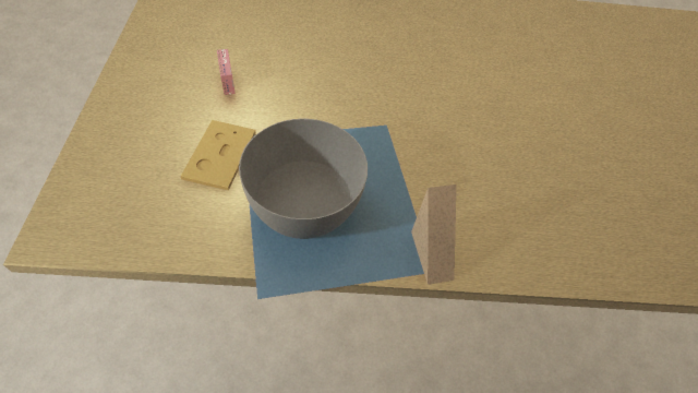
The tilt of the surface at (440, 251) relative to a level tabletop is 53 degrees.
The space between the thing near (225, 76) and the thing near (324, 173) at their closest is 8 in.
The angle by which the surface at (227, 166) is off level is 0 degrees.
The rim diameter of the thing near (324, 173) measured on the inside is 8 in.
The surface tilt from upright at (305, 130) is 6 degrees.
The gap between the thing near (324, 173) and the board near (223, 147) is 2 in.
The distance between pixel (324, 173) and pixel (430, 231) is 9 in.
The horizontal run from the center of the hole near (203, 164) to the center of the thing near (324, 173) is 7 in.
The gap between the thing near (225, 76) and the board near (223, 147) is 3 in.
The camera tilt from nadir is 35 degrees.
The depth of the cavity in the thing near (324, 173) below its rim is 4 in.
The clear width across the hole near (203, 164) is 1 in.
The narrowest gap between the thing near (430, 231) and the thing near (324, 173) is 4 in.
